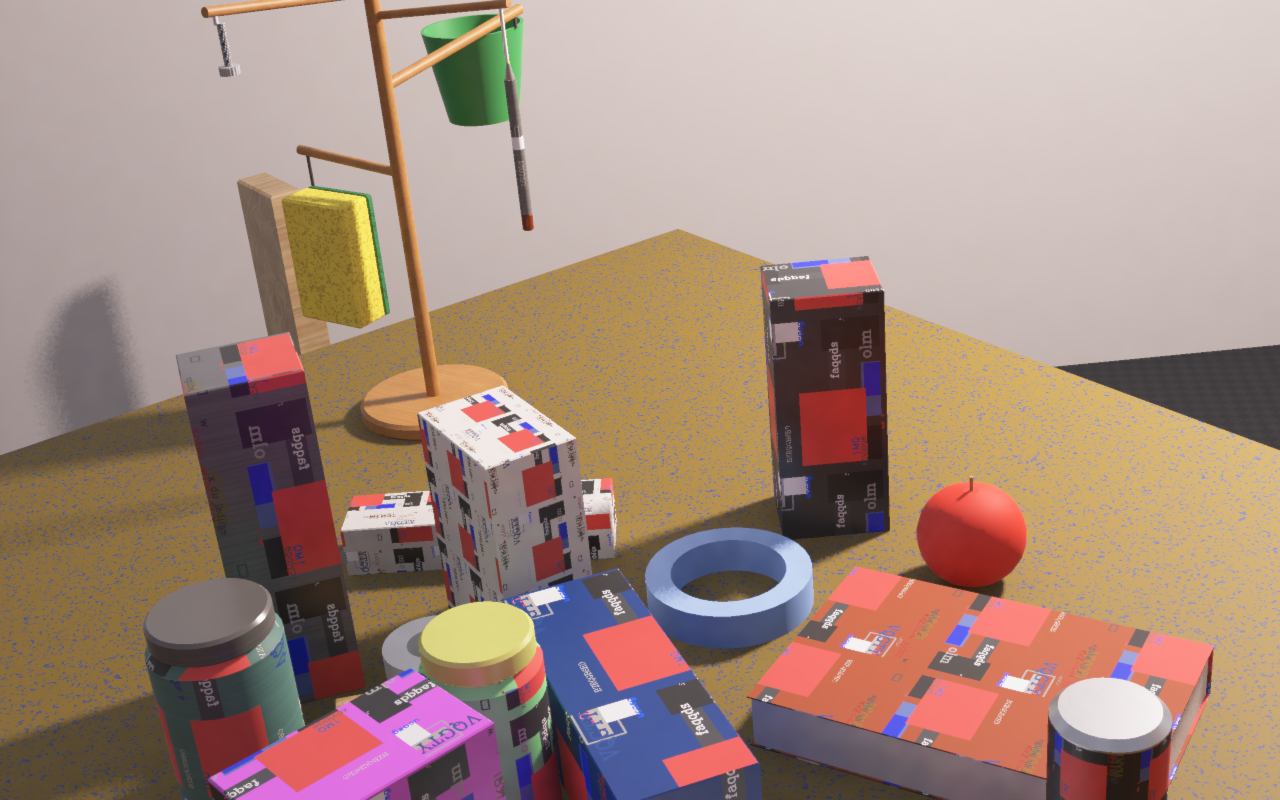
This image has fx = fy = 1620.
In three-dimensional space, how far apart are the spot at pixel x=421, y=504 and the pen at x=518, y=148? Use centimetres. Round it. Just the number.
=> 28
What is the depth value of the jar at x=219, y=677? Use centimetres. Round it. Just the number.
=> 86
I want to know how far the bolt at x=228, y=64 is from the camera. Use centimetres. Round it. Just the number.
=> 112
Distance of the sponge at x=336, y=255 from the lens? Use centimetres. Round it. Just the number.
=> 131
What is the true 3D distance from the spot at pixel x=247, y=709 to the jar at x=219, y=677? Use centimetres. Round it. Just the number.
=> 3
If I'm looking through this camera, how far away is the pen at x=518, y=148? Use centimetres. Round it. Just the number.
=> 121
Am I right that the spot at pixel x=421, y=504 is closer to the camera than the spot at pixel x=13, y=341, or not?
=> yes
